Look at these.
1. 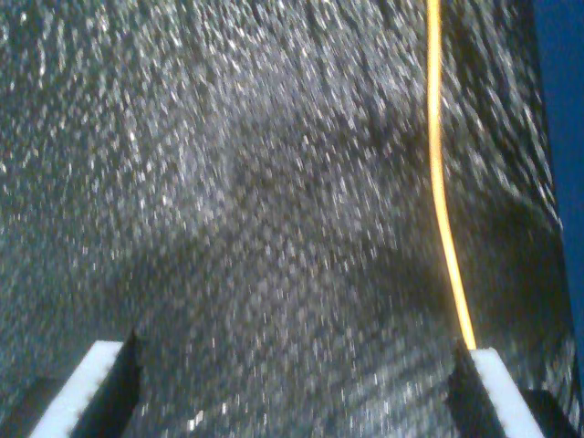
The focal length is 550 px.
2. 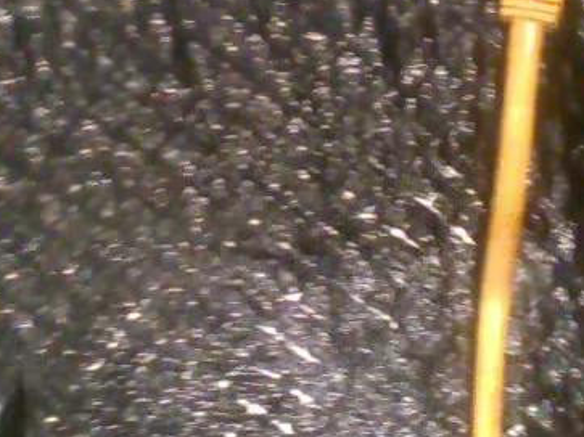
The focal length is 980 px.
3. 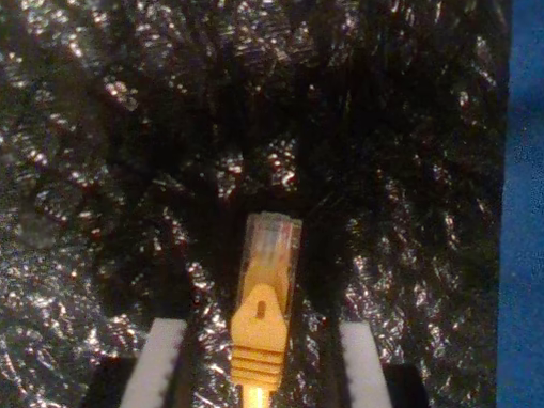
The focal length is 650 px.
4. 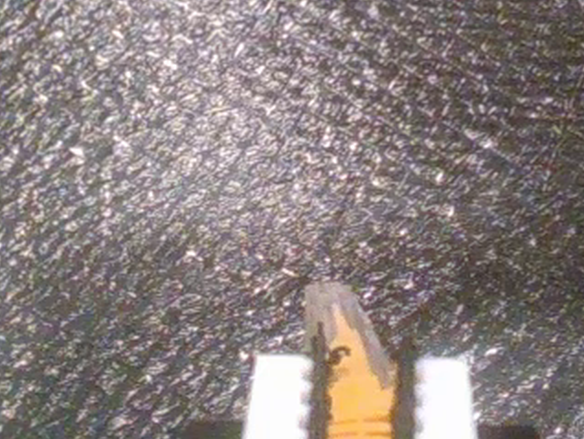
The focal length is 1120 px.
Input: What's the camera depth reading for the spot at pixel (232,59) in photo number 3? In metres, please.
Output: Its depth is about 0.128 m.
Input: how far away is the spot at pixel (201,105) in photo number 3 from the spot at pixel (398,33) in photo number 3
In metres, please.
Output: I get 0.042 m.
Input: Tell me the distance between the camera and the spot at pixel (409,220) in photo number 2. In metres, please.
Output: Estimated at 0.219 m.
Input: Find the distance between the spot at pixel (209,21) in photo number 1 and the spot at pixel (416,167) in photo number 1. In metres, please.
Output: Somewhere around 0.150 m.
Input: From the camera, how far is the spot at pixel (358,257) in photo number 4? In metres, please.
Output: 0.332 m from the camera.
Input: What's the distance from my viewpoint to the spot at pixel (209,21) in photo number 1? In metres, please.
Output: The spot at pixel (209,21) in photo number 1 sits about 0.329 m away.
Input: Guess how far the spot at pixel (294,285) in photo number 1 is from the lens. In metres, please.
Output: Approximately 0.327 m.
